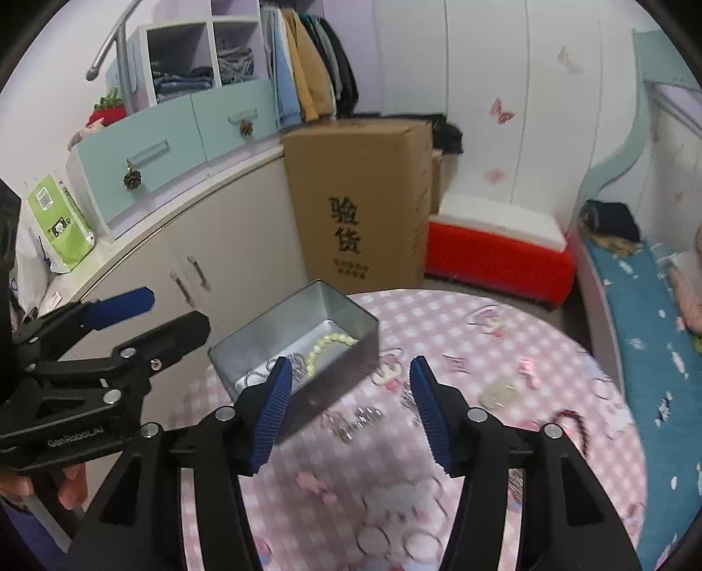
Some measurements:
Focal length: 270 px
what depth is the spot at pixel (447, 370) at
Approximately 26.8cm
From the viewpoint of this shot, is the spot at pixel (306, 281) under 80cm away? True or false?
False
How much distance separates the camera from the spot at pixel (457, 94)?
Approximately 98.2cm
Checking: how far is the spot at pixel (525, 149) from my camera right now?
Approximately 100.6cm
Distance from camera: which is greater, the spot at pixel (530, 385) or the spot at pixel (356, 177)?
The spot at pixel (356, 177)
